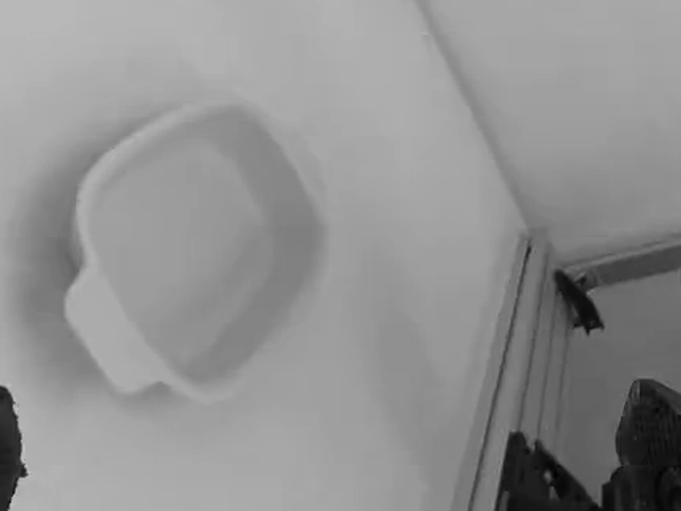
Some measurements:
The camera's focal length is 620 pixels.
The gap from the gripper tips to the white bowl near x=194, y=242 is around 30.4 centimetres.
